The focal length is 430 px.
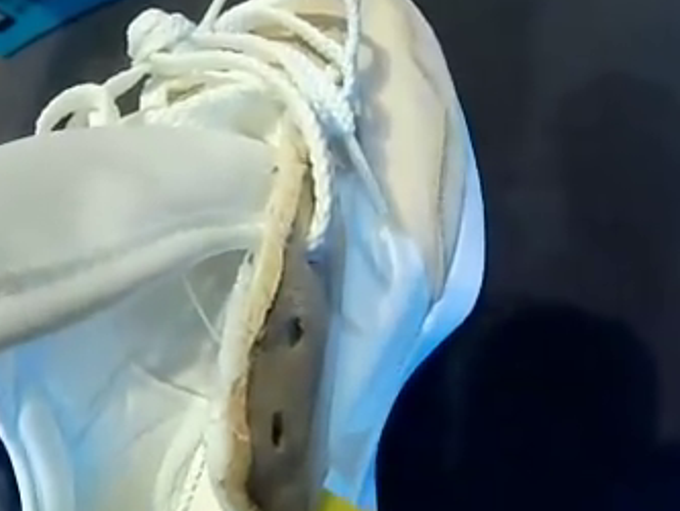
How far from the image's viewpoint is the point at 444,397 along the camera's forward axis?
5.61 inches

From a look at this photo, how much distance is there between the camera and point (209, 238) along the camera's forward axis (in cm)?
8.2

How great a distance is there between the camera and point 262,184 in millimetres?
88

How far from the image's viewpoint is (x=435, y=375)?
0.478 ft

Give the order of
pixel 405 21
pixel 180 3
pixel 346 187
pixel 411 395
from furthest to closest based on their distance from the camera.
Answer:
pixel 180 3
pixel 411 395
pixel 405 21
pixel 346 187

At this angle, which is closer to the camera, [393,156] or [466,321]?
[393,156]

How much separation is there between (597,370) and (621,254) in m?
0.04

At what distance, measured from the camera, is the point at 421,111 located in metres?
0.11

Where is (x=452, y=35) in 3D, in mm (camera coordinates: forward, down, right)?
(181, -106, 54)

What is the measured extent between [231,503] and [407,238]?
0.07 metres

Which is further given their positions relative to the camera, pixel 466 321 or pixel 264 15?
pixel 466 321

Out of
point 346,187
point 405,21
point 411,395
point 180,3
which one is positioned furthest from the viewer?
point 180,3

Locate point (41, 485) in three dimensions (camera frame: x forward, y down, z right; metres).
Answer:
(0.085, 0.061, -0.083)

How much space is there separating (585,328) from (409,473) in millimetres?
82

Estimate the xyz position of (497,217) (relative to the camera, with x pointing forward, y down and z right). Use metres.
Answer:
(0.153, -0.016, 0.059)

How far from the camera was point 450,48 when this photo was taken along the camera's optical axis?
180 millimetres

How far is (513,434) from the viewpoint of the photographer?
5.15 inches

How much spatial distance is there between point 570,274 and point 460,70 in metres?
0.10

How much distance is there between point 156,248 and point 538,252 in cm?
12.7

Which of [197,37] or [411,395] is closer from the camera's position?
[197,37]

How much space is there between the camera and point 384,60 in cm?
11.0

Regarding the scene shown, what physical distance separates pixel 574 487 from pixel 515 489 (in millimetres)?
22

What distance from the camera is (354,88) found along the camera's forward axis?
0.323 feet
